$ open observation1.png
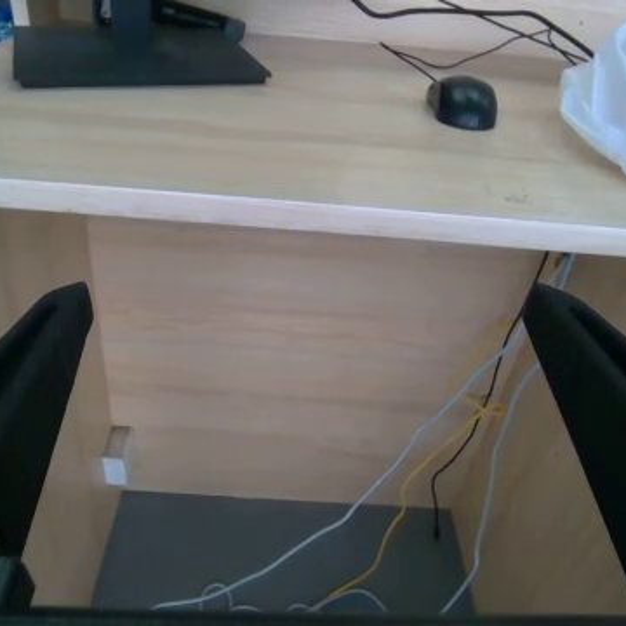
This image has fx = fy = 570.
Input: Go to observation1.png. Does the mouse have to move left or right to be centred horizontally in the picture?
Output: left
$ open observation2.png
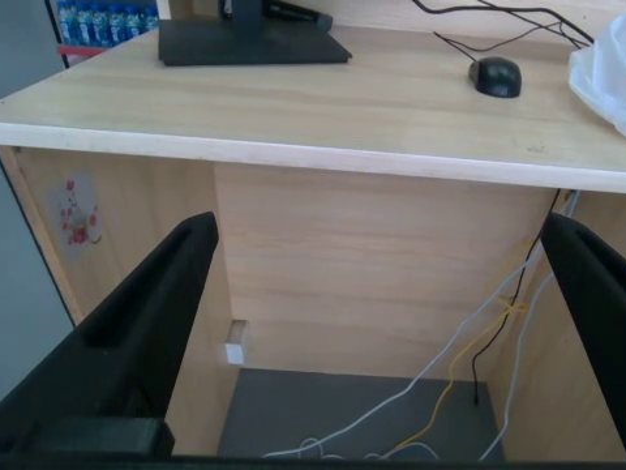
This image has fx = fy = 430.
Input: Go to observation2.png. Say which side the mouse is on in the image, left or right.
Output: right
